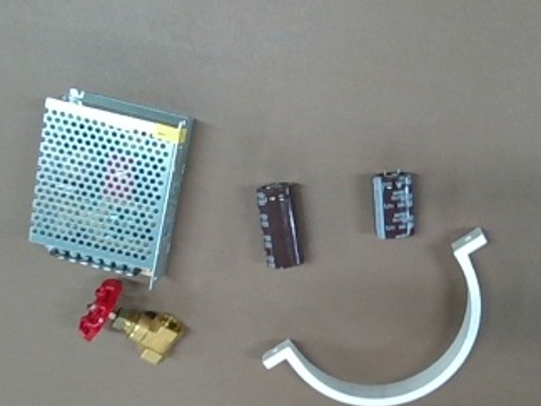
The straight-line distance between the surface at (10, 154) and the surface at (491, 91) is 375 millimeters.
The camera is separated from the surface at (491, 91) by 472 millimeters.
The distance from the camera to the surface at (433, 299) is 505 millimeters.
The distance from the camera to the surface at (455, 350) comes out to 494 millimeters.
The estimated depth of the surface at (196, 64) from the camera is 499 millimeters.
Looking through the camera, the surface at (24, 92) is about 521 millimeters away.
